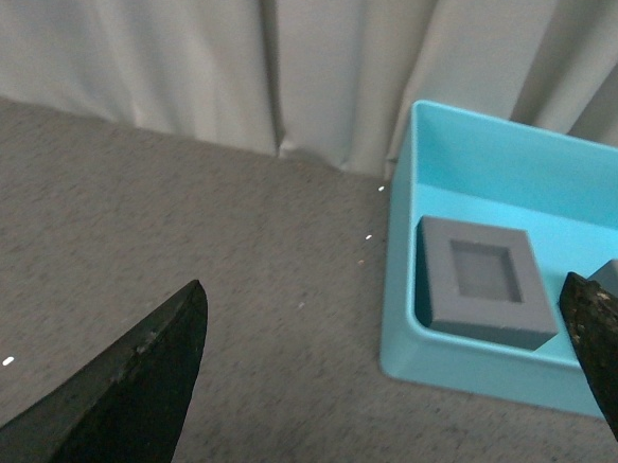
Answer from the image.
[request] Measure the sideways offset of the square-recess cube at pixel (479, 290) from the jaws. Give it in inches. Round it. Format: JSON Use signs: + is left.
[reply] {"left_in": -4}
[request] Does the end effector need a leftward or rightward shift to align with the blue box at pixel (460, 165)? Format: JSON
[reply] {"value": "right"}
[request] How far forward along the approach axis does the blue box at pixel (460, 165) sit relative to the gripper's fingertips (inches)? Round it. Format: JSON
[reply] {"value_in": 13}
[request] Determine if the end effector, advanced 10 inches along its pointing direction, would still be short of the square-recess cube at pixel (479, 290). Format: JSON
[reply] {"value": false}
